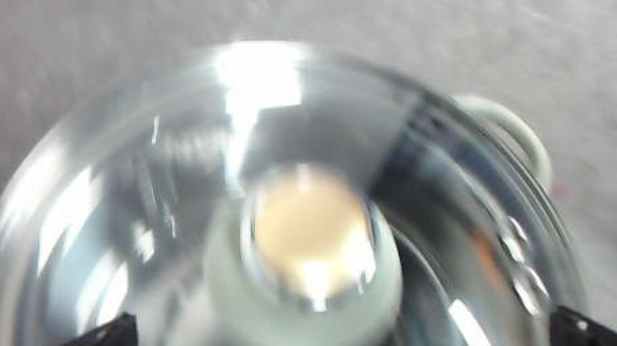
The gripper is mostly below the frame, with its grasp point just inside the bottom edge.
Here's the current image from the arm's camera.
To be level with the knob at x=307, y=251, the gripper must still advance 0.069 m.
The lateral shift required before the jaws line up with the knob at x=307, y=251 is 0.012 m to the left.
